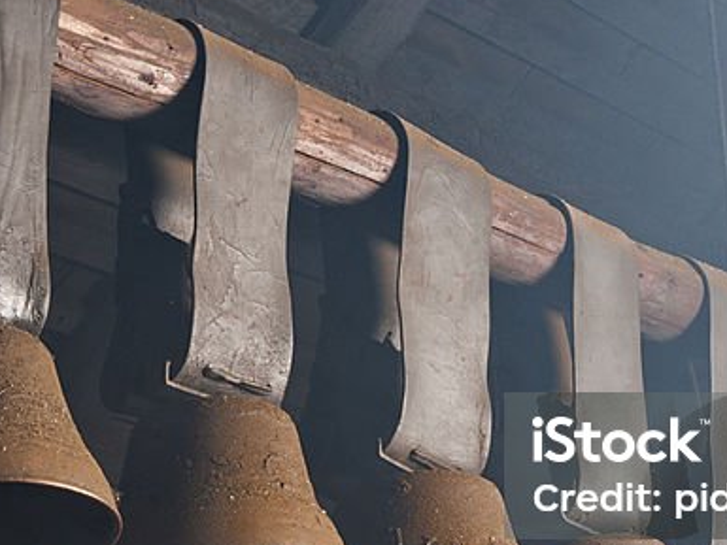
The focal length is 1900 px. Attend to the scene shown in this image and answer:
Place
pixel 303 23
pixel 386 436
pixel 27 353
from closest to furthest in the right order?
1. pixel 27 353
2. pixel 386 436
3. pixel 303 23

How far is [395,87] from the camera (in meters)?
4.13

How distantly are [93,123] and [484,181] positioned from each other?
602mm

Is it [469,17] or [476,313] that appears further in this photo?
[469,17]

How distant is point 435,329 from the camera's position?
255 centimetres

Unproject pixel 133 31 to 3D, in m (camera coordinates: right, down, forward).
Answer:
(-0.30, -0.31, 2.43)

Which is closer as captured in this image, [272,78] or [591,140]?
[272,78]

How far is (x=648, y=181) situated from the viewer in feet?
15.5

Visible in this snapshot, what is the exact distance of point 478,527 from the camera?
240 centimetres

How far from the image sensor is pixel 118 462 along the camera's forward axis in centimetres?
471

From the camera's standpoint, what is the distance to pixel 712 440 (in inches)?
114

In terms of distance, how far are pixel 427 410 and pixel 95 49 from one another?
632 millimetres

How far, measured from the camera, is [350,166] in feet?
8.67

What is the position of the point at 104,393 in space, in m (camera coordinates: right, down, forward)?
(-0.32, 0.15, 2.37)

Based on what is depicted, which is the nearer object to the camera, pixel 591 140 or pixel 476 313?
pixel 476 313

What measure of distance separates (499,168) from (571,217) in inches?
56.6

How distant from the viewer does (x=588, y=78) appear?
4.46 meters

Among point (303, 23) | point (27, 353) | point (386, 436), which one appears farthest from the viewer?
point (303, 23)

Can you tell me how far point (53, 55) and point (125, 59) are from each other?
14cm

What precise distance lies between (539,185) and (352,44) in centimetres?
67

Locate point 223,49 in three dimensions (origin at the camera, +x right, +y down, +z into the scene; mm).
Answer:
(-185, -295, 2499)

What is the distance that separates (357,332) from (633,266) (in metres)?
0.56

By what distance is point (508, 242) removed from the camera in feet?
9.30
